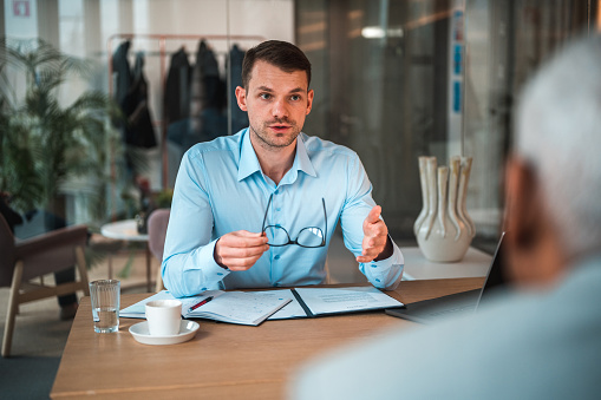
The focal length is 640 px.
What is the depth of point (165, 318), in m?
1.43
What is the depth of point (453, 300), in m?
1.68
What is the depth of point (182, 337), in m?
1.44
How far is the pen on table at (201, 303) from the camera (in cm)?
168.5
